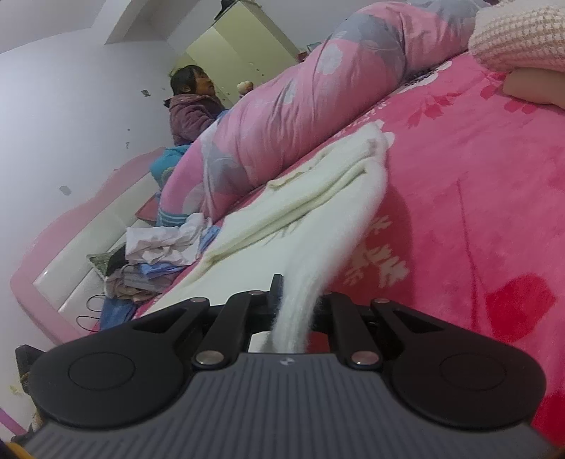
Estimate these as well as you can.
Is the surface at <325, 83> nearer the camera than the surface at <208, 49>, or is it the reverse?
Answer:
The surface at <325, 83>
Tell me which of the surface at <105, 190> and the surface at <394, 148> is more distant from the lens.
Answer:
The surface at <105, 190>
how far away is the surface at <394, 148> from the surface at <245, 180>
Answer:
19.8 inches
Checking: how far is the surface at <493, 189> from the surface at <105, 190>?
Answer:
69.9 inches
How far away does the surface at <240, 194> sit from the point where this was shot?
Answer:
33.7 inches
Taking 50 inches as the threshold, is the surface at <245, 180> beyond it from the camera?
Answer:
No
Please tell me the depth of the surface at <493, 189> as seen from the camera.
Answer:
7.4 inches
